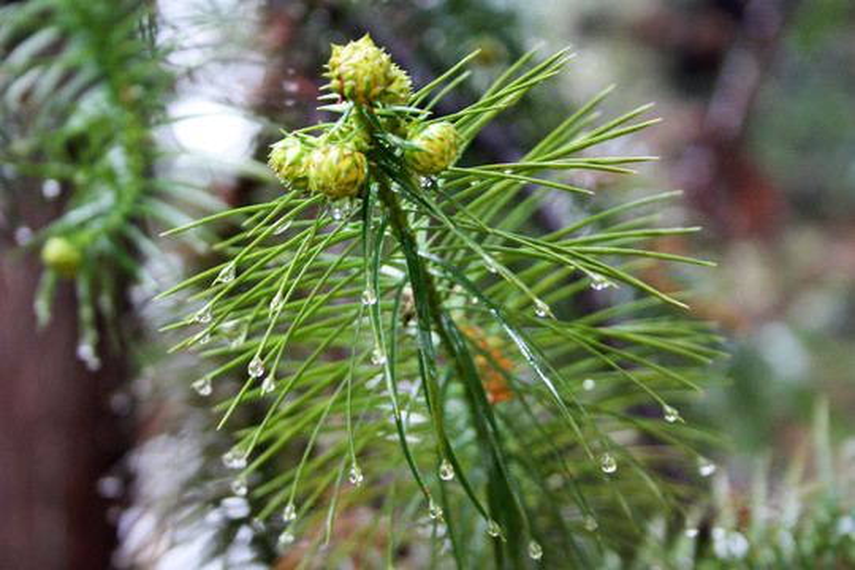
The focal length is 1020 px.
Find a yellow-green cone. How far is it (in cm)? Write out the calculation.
Location: (360, 72)
Edge pixels: (330, 59), (391, 83)
Span in the image = sqrt((391 - 330)^2 + (83 - 59)^2) = 66 px
True span ≈ 1.2 cm
Distance from the camera = focal length * true span / span in the image = 1020 * 1.2 / 66 = 18.5 cm
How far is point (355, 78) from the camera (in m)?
0.183
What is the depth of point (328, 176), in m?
0.181
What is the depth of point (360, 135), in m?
0.192
